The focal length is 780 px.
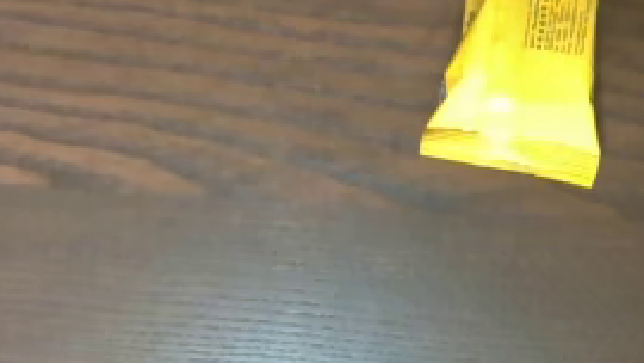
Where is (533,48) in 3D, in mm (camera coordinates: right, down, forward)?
(73, -46, 264)

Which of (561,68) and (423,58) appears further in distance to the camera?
(423,58)

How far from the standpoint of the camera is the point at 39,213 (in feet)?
1.073

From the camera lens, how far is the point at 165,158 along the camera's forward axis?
31.8 centimetres

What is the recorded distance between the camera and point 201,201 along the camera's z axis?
0.316 m

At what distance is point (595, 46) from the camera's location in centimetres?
26.1

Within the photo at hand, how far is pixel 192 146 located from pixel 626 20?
0.174 m

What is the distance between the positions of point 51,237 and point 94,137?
0.139ft

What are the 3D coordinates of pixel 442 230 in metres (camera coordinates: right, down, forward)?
(0.047, 0.019, 0.299)

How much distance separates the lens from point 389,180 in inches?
11.90

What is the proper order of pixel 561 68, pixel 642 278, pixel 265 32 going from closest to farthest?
pixel 561 68 < pixel 642 278 < pixel 265 32

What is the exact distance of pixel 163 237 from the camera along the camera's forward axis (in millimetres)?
319

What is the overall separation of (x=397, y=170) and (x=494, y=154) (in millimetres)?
42

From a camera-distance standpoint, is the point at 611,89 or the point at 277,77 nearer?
the point at 611,89

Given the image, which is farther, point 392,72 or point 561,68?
point 392,72

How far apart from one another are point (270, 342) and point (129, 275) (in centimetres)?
6.0

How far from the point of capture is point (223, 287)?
31.5 centimetres

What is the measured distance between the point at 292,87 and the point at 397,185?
0.179ft

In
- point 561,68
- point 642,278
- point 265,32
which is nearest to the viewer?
point 561,68

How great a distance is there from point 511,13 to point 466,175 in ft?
0.214

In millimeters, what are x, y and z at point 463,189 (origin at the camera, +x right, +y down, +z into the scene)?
(55, 3, 297)

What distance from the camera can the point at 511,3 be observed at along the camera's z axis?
265mm

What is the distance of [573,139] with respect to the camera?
268mm
